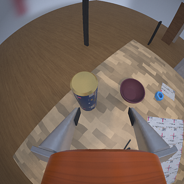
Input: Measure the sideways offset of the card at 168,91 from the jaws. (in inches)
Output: 11.1in to the right
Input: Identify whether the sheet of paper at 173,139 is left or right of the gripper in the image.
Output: right
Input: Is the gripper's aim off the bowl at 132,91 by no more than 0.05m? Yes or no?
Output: no
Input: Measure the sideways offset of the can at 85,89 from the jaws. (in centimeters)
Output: 3.3cm to the left
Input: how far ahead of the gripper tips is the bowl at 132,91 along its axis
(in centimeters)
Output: 18.1cm
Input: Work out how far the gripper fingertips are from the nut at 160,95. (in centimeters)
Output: 29.5cm
